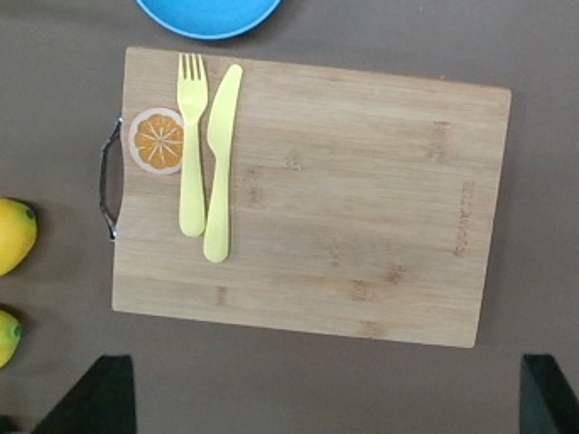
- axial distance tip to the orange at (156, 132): 39.6 cm
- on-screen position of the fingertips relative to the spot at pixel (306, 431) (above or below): above
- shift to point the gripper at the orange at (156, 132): 17.3 cm to the left and 1.9 cm up
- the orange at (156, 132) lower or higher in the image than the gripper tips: higher
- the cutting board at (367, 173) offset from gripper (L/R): 0.7 cm to the right
